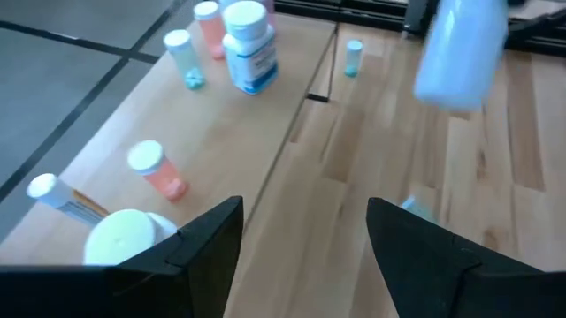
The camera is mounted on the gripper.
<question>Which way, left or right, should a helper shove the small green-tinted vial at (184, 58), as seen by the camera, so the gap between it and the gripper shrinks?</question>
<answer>right</answer>
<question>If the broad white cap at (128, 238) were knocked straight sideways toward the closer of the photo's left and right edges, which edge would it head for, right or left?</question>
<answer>left</answer>
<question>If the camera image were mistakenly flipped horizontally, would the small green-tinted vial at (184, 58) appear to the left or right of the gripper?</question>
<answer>right</answer>
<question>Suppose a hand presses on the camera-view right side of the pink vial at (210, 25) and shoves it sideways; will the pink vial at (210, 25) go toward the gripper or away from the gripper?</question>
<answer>away from the gripper</answer>
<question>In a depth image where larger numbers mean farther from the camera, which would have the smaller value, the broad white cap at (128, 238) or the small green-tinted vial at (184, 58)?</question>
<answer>the broad white cap</answer>
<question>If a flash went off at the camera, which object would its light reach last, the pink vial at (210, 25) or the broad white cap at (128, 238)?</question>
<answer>the pink vial</answer>
